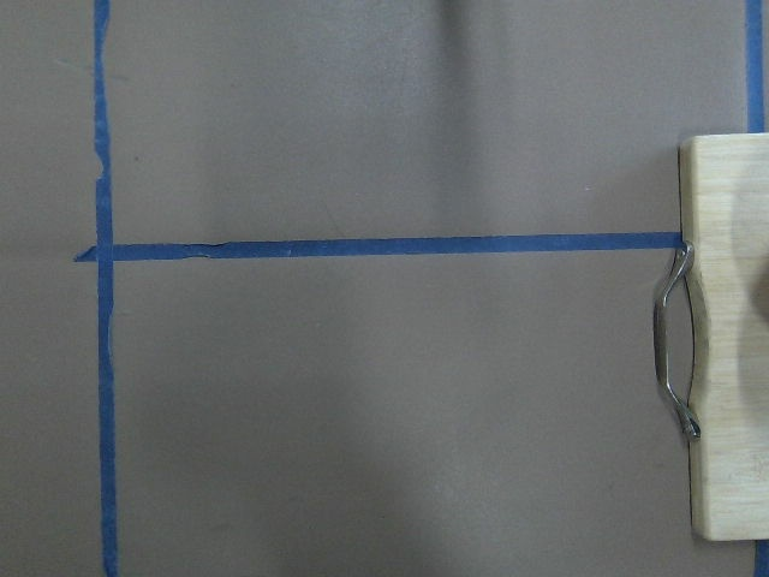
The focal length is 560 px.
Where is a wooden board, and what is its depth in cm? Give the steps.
Pixel: (725, 168)
Opposite edges: (724, 135), (724, 539)
Size in pixels = 539 - 135 = 404 px
Actual size ≈ 23.7 cm
Distance from the camera = focal length · actual size / size in pixels = 560 · 23.7 / 404 = 32.9 cm
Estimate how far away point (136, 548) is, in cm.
34.4
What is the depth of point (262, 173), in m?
0.342
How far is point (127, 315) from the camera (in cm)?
34.3
